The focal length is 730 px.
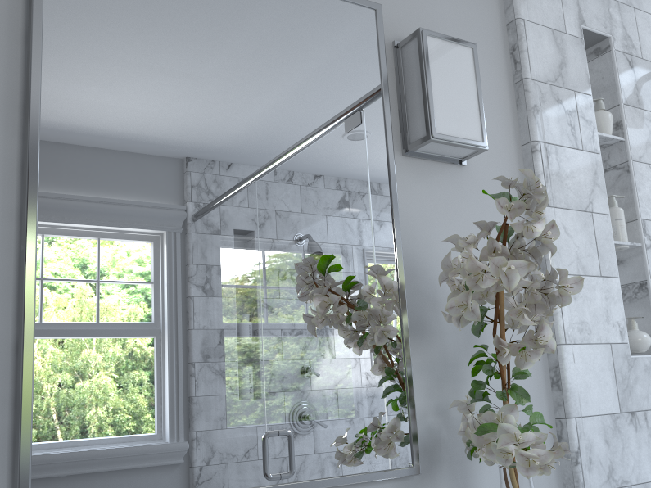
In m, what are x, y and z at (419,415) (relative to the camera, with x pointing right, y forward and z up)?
(0.18, 1.41, -0.34)

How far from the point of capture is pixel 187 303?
1.20 meters

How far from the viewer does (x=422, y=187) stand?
1550 millimetres

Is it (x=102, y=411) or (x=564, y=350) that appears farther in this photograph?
(x=564, y=350)

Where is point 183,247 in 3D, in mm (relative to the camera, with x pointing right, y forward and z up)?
(-235, 1212, -6)

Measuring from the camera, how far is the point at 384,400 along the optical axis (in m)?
1.35

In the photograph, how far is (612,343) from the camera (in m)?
4.45

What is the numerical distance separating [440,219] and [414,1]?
52cm

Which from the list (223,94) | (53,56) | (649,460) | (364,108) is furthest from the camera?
(649,460)

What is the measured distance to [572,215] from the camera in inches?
198

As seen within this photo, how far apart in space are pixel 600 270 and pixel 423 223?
360 cm

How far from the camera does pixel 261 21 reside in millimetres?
1397

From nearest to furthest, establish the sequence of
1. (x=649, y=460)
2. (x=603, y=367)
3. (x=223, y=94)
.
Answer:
1. (x=223, y=94)
2. (x=649, y=460)
3. (x=603, y=367)

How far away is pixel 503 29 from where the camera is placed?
1.81 m

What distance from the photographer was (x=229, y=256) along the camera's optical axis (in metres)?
1.25

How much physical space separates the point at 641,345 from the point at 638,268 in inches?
22.0

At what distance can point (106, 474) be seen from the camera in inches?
42.3

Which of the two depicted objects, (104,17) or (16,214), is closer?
(16,214)

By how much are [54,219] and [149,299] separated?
0.19m

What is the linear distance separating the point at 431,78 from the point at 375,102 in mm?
132

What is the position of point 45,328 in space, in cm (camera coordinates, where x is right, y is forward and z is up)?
(-41, 108, -12)

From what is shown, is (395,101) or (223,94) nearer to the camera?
(223,94)

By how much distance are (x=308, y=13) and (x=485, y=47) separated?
0.52m
